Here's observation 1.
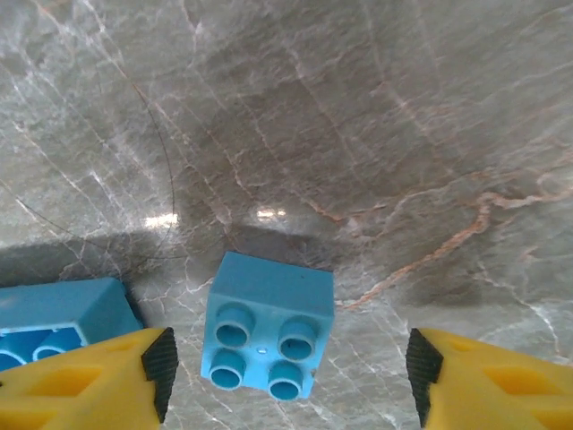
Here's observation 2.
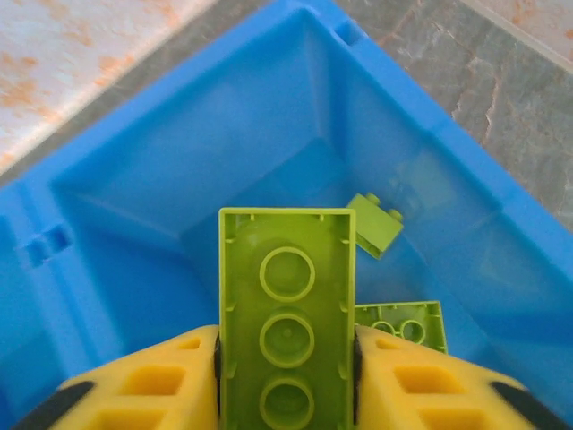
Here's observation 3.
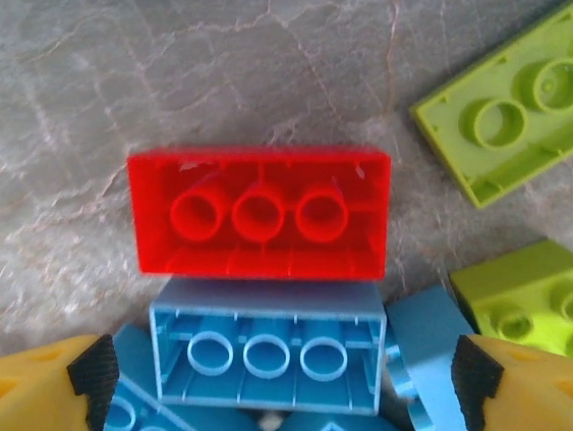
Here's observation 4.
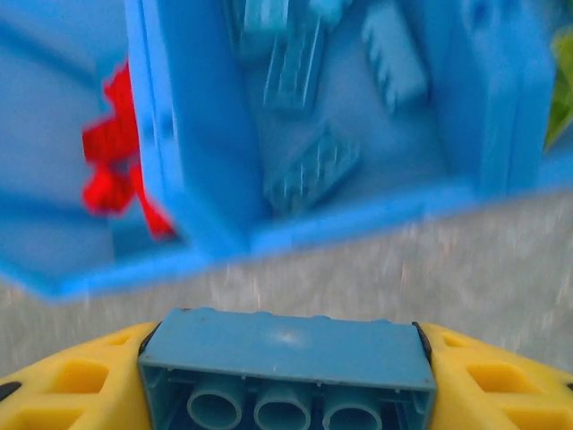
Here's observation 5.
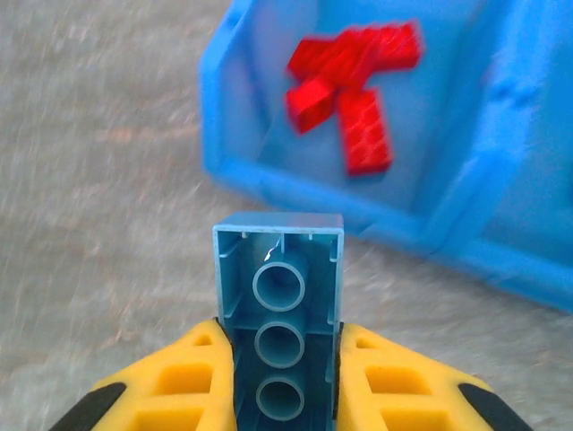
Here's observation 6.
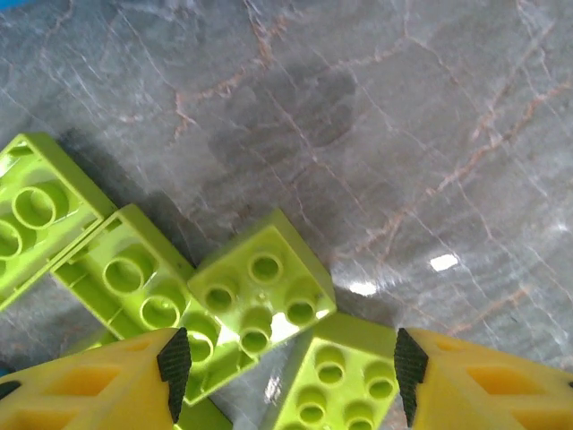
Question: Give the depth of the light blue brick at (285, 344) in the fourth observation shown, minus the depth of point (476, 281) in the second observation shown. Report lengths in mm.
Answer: -95 millimeters

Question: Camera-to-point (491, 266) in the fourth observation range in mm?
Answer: roughly 219 millimeters

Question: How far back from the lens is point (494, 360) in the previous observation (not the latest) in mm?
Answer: roughly 230 millimeters

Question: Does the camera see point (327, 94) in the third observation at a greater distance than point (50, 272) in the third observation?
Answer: no

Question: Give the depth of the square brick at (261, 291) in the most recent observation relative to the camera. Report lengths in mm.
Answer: roughly 104 millimeters

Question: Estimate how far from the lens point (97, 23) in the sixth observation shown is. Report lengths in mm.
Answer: roughly 99 millimeters

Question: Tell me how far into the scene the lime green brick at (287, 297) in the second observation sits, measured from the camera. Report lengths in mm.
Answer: roughly 83 millimeters

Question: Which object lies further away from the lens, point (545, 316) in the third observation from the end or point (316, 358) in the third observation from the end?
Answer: point (545, 316) in the third observation from the end

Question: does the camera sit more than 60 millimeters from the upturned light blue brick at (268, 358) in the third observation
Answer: yes

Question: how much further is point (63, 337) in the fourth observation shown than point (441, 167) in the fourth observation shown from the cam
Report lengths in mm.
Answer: roughly 83 millimeters

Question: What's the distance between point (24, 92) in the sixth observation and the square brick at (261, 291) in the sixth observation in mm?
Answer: roughly 93 millimeters

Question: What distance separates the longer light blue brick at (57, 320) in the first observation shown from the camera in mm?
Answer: roughly 89 millimeters

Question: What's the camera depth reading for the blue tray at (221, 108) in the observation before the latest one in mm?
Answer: roughly 196 millimeters

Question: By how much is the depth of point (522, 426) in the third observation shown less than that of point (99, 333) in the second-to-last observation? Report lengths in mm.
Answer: 181 millimeters

